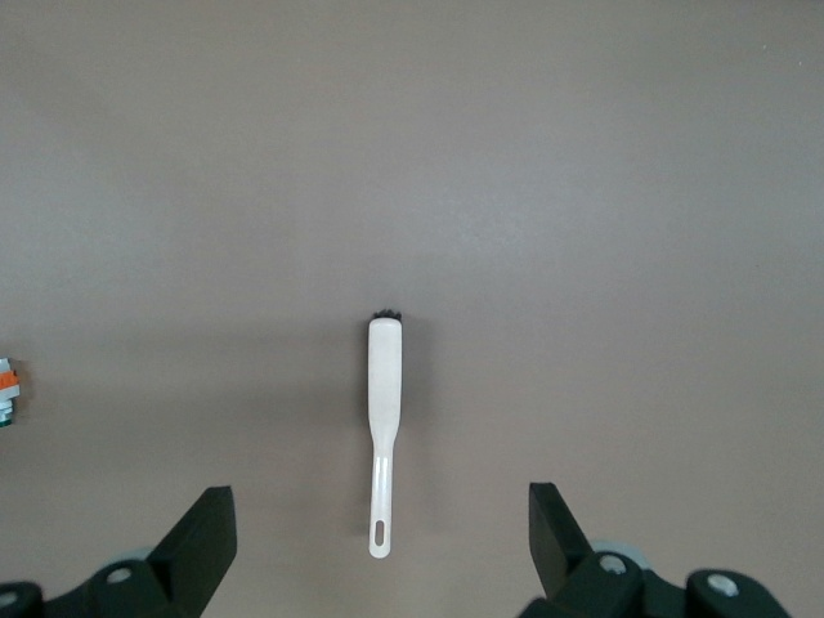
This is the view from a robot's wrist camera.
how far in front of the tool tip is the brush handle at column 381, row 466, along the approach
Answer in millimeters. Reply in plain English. Counting only the direction the gripper points, the brush handle at column 381, row 466 is ahead of the jaw tips by 403 mm.
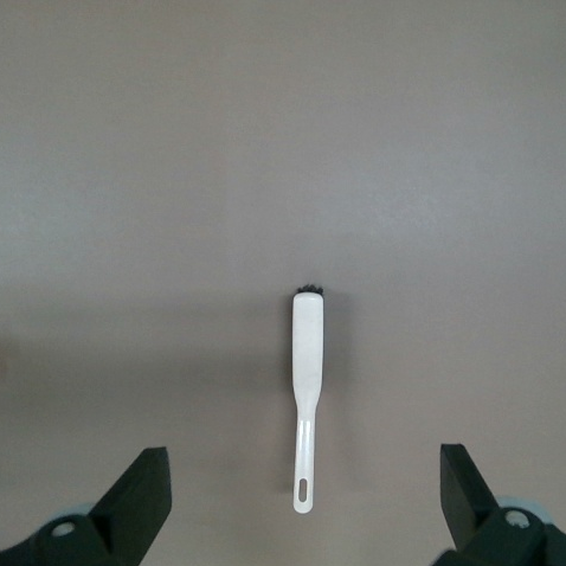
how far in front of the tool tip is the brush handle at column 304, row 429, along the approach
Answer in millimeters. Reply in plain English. Counting only the direction the gripper points, the brush handle at column 304, row 429 is ahead of the jaw tips by 403 mm.
